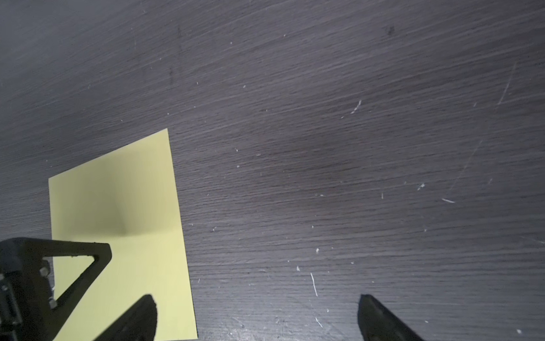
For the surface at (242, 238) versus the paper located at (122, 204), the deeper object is the paper located at (122, 204).
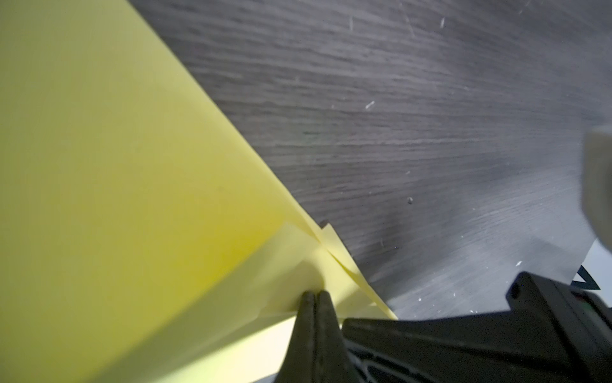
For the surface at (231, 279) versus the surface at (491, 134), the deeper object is the surface at (491, 134).
